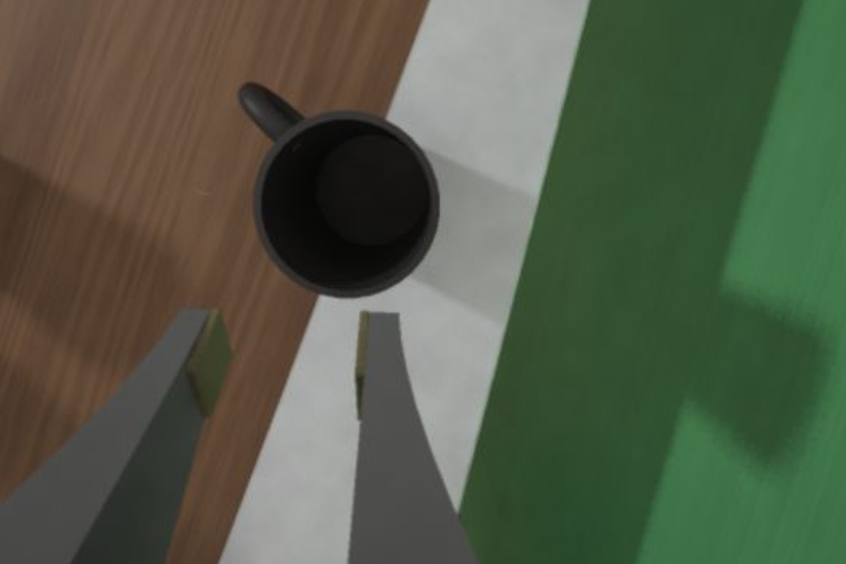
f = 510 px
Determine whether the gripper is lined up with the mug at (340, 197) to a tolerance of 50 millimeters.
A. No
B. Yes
A
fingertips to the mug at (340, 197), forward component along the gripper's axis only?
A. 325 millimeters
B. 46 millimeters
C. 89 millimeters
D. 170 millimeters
D
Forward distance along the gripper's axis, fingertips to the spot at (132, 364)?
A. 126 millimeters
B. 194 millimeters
A
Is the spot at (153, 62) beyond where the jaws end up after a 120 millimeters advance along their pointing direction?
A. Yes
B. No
A
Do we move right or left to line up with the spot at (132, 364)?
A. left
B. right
A
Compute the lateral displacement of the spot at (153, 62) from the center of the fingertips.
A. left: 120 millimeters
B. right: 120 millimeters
A
